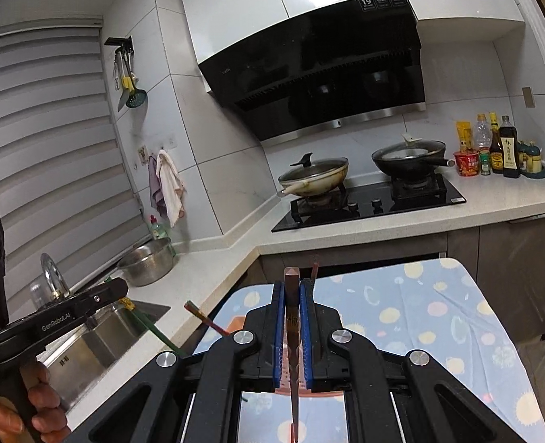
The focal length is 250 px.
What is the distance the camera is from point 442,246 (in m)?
0.664

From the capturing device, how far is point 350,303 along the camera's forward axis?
0.551 metres

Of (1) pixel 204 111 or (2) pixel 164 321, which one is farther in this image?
(1) pixel 204 111

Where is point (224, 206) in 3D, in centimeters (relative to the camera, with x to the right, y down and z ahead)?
(-20.0, -6.1, 104.1)

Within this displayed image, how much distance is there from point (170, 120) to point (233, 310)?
75.2 cm

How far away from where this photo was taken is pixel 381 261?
2.548 ft

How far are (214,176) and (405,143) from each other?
2.591 ft

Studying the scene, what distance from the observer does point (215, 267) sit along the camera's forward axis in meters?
0.867

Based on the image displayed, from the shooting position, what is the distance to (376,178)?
1.207m

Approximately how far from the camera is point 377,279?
582mm

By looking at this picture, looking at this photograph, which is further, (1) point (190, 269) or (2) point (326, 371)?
(1) point (190, 269)

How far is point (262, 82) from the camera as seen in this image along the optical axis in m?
0.934

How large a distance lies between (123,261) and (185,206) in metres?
0.381

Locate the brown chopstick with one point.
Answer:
(294, 379)

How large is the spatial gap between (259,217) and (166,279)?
1.797 feet

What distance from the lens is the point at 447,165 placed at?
561 mm

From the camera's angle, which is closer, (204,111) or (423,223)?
(423,223)

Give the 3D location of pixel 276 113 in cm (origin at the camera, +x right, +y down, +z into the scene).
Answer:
(1.5, -53.4, 115.8)
